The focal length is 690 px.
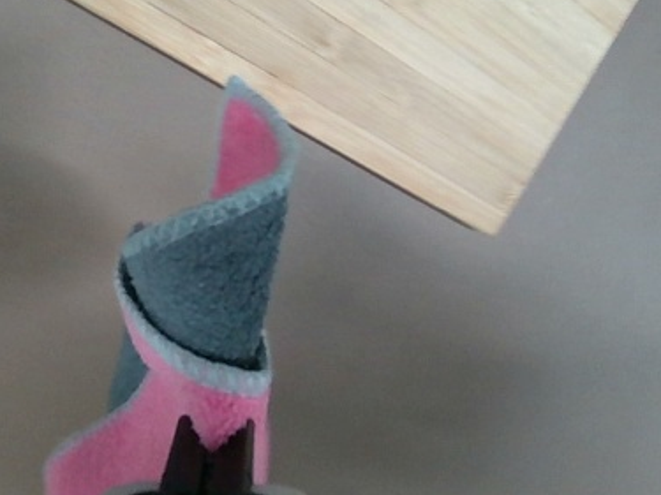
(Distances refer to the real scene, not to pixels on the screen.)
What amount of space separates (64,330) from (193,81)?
166 millimetres

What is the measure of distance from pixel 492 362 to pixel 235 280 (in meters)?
0.408

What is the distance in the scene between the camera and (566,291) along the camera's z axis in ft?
1.728

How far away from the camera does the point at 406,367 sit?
496 millimetres

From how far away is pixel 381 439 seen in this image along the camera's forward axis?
1.668 feet

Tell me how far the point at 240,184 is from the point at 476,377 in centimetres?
39.6

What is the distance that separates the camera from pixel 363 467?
1.678 ft

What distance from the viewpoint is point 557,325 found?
53.4 cm

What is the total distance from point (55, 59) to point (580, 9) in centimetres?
32.3

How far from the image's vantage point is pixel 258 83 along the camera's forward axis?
0.380m

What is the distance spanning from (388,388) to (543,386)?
5.26 inches

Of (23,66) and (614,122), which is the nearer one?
(23,66)

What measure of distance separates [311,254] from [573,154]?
0.654ft

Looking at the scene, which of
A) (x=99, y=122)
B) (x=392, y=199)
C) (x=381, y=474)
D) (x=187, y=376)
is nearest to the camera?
(x=187, y=376)

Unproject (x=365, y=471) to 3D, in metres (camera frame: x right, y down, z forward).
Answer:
(0.024, 0.164, 0.512)

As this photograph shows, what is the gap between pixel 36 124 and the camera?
1.161ft

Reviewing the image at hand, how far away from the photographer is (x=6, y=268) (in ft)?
1.220

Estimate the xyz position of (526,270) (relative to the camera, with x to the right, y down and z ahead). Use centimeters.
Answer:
(13.8, 1.6, 50.7)

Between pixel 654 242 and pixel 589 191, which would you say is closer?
pixel 589 191

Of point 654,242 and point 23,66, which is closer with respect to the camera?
point 23,66

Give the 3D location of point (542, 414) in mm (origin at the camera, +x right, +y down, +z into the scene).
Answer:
(163, 130, 558)

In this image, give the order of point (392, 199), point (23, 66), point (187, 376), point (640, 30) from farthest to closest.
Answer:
point (640, 30)
point (392, 199)
point (23, 66)
point (187, 376)

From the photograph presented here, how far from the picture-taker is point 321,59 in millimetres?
389
